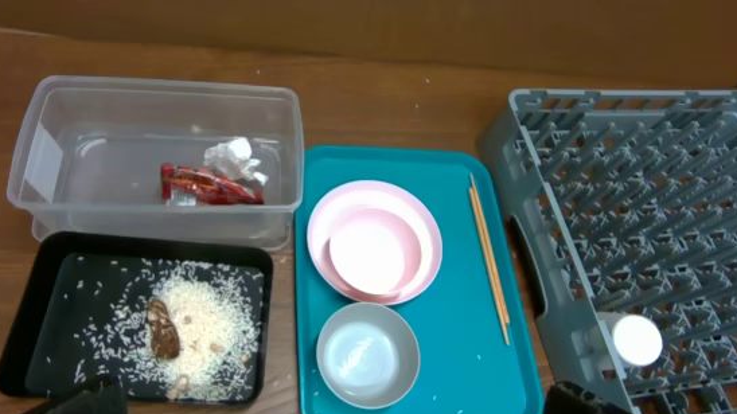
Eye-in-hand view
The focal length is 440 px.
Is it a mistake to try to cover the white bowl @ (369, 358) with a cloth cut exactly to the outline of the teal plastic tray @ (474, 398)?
no
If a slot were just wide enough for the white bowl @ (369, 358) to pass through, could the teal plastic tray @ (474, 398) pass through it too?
no
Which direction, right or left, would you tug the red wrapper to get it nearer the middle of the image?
right
